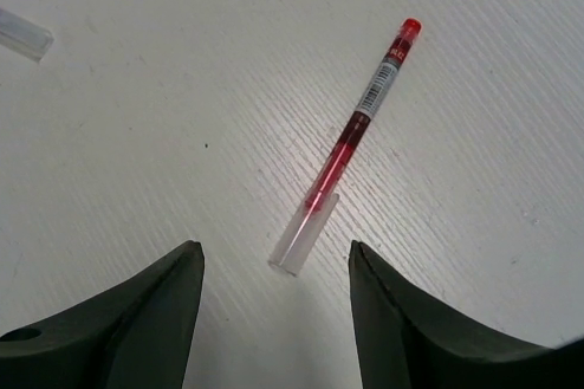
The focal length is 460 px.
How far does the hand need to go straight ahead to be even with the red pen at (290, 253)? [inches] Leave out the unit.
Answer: 1.5
